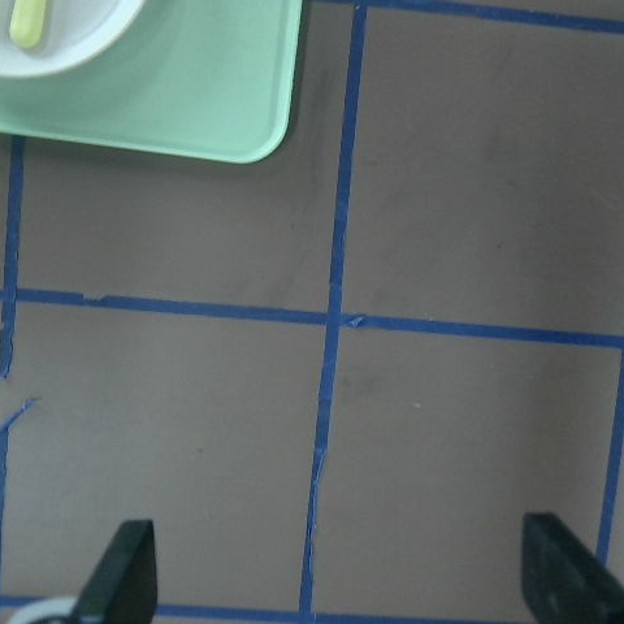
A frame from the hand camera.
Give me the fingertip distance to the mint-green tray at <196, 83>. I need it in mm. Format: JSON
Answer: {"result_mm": 369}
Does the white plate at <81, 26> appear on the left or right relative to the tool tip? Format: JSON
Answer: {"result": "left"}
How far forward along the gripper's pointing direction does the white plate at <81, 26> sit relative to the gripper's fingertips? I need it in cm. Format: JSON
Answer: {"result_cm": 29.8}
